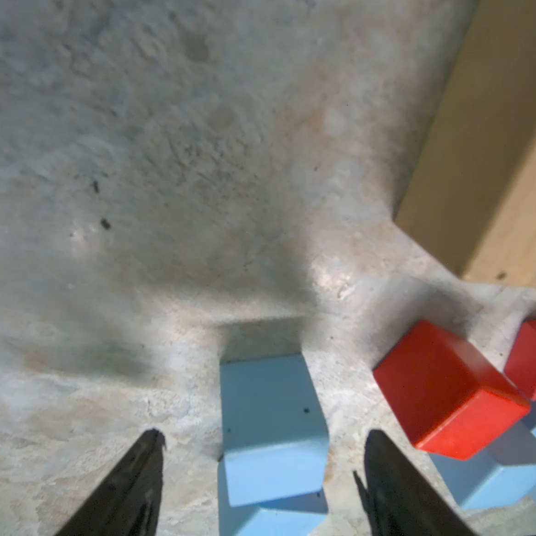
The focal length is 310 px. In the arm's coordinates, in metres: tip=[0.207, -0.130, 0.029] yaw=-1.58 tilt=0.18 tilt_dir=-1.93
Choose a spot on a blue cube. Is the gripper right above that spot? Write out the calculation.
Blue cube: at (274, 428)
Going straight down, the gripper lands at: (263, 440)
Gap right in the picture ≈ 0.003 m
Gap up in the picture ≈ 0.008 m
Picture right, in the arm's axes = (cos(yaw), sin(yaw)) = (cos(-1.58), sin(-1.58)) = (-0.009, -1.000)
Picture up, in the arm's axes = (-sin(yaw), cos(yaw)) = (1.000, -0.009)
Move = gap right × picture right + gap up × picture up = 0.003 × (-0.009, -1.000) + 0.008 × (1.000, -0.009) = (0.008, -0.003) m
Target = tip + move = (0.207, -0.130) + (0.008, -0.003) = (0.215, -0.133) m
Length of the move = √(0.008² + (-0.003)²) = 0.009 m
Lined up (within 0.02 m)? 0.009 < 0.02, so yes
